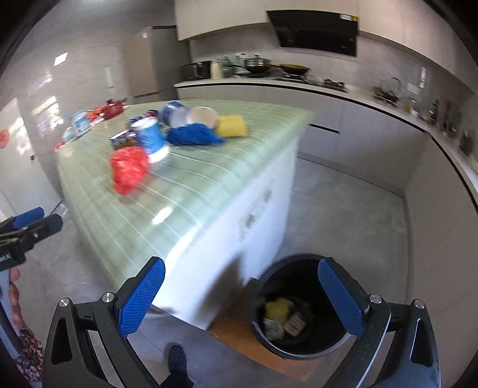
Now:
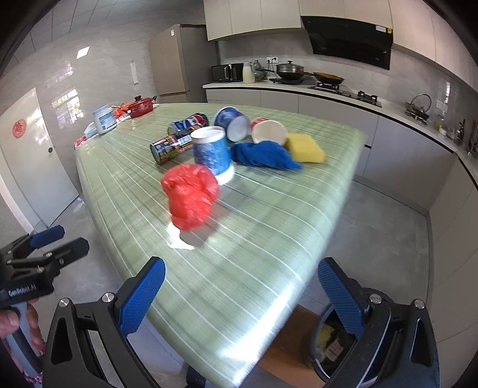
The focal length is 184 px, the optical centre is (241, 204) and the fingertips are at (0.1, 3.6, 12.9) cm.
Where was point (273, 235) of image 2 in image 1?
[181, 189]
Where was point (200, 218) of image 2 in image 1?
[132, 183]
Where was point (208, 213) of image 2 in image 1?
[138, 179]
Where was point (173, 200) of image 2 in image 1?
[115, 172]
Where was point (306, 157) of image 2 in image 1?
[231, 132]
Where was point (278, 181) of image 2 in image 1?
[201, 153]
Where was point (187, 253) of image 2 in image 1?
[122, 209]
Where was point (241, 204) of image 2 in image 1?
[167, 173]
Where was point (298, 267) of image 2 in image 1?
[197, 212]
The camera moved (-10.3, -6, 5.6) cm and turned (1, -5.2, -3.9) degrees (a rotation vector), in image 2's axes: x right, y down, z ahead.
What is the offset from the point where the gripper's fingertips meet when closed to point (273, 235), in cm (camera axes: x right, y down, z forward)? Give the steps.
Match in image 1: (181, 189)
Lens distortion: small
Without the rotation = (181, 189) rotated by (-1, 5.2, 3.9) degrees = (200, 189)
Shift in x = 200 − 273 = -73 px
Pixels from centre = 200 − 241 = -41 px
Depth = (focal length × move right − pixels from centre × move ahead) ÷ shift = (184 × (-10.3) − (-41) × 5.6) ÷ (-73) = (-1895.2 − (-229.6)) ÷ (-73) = -1665.6 ÷ (-73) = 22.8 cm
Right of the camera = (x − centre x) × depth ÷ focal length = (273 − 241) × 22.8 ÷ 184 = 4.0 cm
Down from the camera = (y − centre y) × depth ÷ focal length = (235 − 204) × 22.8 ÷ 184 = 3.8 cm
From the fingertips = (right, down, depth) − fingertips = (4.0, 3.8, 22.8) − (0.1, 3.6, 12.9) = (3.9, 0.2, 9.9) cm
Between the fingers? no
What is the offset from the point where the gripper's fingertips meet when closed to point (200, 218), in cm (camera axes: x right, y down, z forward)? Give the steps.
Match in image 1: (132, 183)
Lens distortion: too large to triangulate
Estimated depth ≈ 22.7 cm
Right of the camera = (x − centre x) × depth ÷ focal length = (200 − 241) × 22.7 ÷ 184 = -5.1 cm
Down from the camera = (y − centre y) × depth ÷ focal length = (218 − 204) × 22.7 ÷ 184 = 1.7 cm
From the fingertips = (right, down, depth) − fingertips = (-5.1, 1.7, 22.7) − (0.1, 3.6, 12.9) = (-5.2, -1.9, 9.8) cm
Between the fingers? no
